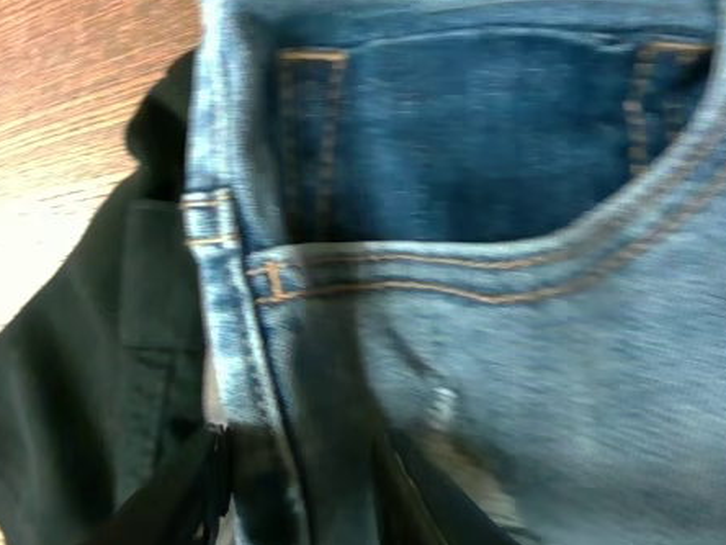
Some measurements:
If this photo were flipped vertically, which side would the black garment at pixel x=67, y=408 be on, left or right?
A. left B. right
A
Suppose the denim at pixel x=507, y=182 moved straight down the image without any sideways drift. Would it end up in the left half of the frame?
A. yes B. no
B
